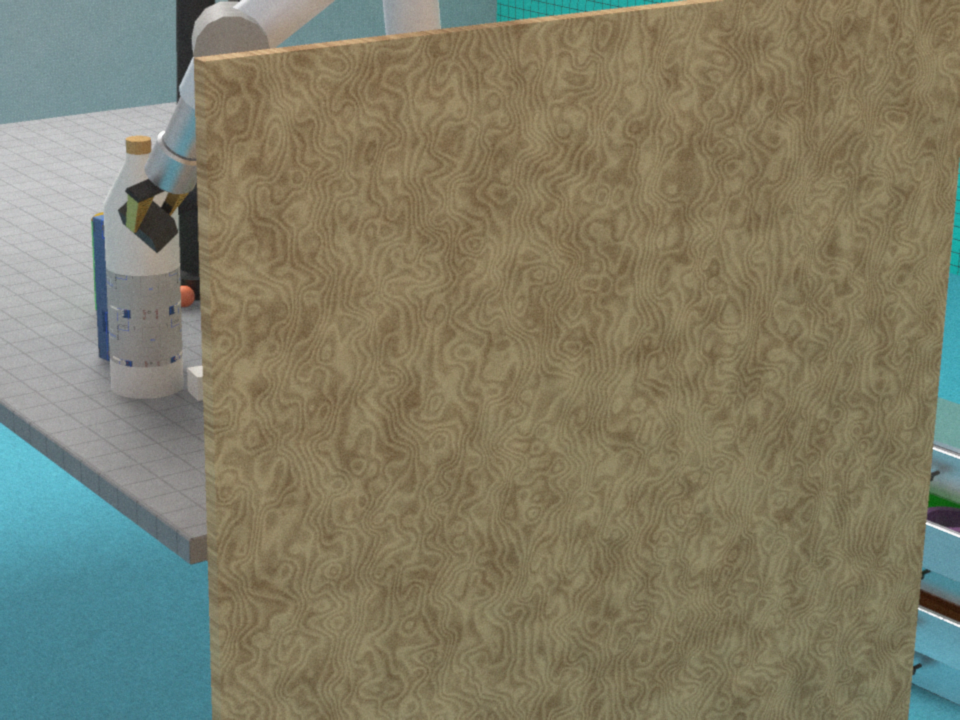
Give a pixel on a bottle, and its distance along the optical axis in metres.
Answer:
[141, 294], 2.591 metres

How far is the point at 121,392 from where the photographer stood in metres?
2.642

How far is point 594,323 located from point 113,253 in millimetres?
602

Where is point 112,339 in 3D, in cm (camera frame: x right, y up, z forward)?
(-44.3, 2.5, 263.0)

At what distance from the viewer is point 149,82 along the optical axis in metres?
6.634

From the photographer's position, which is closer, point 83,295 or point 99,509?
point 83,295

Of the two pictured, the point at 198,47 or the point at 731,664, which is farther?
the point at 731,664

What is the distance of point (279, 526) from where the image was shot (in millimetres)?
2213

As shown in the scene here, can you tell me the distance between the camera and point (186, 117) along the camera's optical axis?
226.6cm

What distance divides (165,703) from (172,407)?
1285 mm

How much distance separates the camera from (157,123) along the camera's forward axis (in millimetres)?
3979

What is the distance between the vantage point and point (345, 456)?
2237mm

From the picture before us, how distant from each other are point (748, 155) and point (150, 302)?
728mm

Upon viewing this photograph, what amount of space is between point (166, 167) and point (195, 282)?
69.7 cm

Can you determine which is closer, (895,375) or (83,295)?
(895,375)

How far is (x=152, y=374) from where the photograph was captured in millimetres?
2627

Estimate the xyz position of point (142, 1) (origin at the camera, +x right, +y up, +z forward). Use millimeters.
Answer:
(-1012, 1075, 6542)

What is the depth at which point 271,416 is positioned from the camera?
7.116 feet
